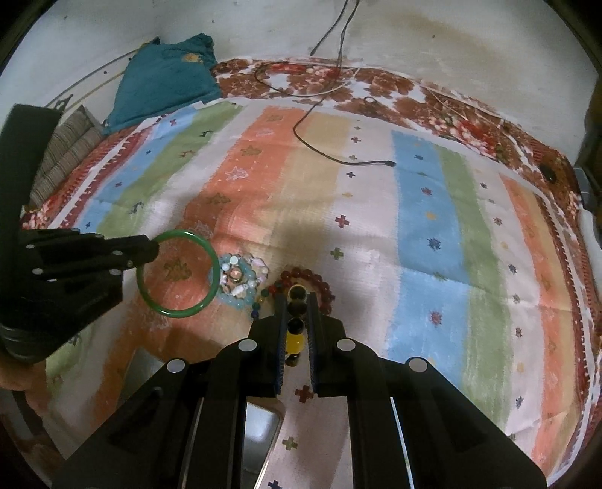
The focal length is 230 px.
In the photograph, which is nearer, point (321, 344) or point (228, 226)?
point (321, 344)

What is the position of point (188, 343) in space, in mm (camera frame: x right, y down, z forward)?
(-123, 108, 218)

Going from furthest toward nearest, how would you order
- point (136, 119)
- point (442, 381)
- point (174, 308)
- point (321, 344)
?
point (136, 119) > point (174, 308) > point (321, 344) > point (442, 381)

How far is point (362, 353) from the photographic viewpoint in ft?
0.23

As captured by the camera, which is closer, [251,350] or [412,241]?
[251,350]

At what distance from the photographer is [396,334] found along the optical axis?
22.9 cm

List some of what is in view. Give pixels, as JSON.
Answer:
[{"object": "black cable", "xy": [322, 154]}]

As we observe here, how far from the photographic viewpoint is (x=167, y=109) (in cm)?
51.9

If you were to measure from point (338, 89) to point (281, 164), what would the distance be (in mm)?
413

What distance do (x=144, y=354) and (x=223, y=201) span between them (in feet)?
0.79

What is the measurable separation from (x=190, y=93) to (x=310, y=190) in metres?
0.55

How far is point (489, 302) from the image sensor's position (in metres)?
0.24

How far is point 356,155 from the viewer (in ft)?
1.33

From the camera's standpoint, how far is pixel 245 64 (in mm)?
665

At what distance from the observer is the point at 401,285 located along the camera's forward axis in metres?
0.26

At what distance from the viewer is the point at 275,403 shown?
7.54 inches

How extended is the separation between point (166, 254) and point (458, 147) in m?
0.69

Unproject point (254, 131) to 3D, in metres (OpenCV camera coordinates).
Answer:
(-0.097, -0.242, 0.441)
